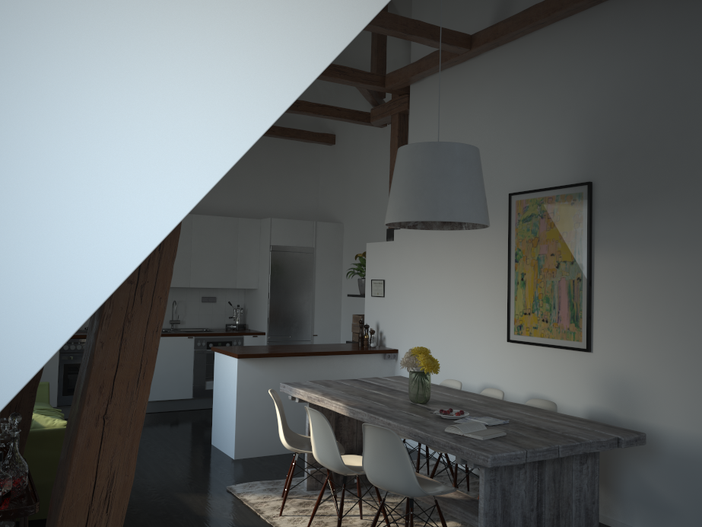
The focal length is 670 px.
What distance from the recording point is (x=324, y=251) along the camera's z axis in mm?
8937

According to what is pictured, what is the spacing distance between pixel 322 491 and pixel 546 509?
139cm

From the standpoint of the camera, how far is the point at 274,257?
28.0 feet

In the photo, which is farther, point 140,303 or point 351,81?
point 351,81

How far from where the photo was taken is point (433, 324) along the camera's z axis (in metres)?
6.22

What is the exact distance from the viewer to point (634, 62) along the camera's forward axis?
443 centimetres

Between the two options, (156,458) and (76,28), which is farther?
(156,458)

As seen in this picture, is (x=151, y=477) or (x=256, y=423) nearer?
(x=151, y=477)

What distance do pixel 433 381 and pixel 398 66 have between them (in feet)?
12.9

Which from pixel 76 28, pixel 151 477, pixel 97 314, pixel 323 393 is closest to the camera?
pixel 76 28

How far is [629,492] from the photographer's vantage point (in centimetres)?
435

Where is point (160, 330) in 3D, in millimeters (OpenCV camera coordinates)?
(-476, 168, 1694)

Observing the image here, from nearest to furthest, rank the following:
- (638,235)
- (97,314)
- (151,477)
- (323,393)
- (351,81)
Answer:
(97,314)
(638,235)
(323,393)
(151,477)
(351,81)

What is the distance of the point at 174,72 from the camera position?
3.83 feet

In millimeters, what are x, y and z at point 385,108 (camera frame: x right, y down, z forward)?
(370, -1635, 7106)

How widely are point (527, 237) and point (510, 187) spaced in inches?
18.7

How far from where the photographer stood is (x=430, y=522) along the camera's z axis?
14.6 feet

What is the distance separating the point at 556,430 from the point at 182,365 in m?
5.30

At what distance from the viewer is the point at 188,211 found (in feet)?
3.86

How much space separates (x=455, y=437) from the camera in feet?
11.4

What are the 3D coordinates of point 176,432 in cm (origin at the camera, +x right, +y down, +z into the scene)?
(-177, 171, 686)

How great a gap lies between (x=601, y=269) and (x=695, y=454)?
4.24ft

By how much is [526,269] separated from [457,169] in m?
1.35
